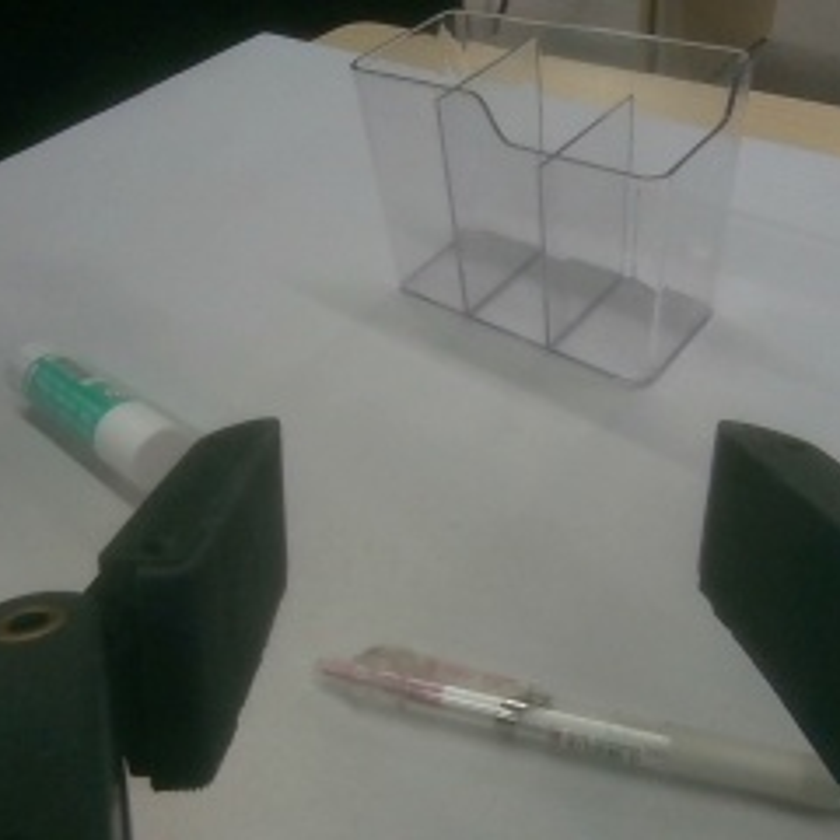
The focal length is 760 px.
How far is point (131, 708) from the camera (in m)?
0.068
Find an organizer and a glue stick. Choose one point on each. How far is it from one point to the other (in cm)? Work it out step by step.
Organizer: pixel (512, 169), depth ≈ 25.6 cm
Glue stick: pixel (78, 400), depth ≈ 28.7 cm
Difference in the image plane ≈ 17.8 cm
Depth difference = 28.7 - 25.6 = 3.1 cm
Straight-line distance = √(difference in the image plane² + depth difference²) = √(17.8² + 3.1²) = 18.1 cm
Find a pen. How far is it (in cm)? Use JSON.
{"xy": [386, 673], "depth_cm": 21.8}
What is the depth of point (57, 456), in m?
0.303
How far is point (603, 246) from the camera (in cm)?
25.1
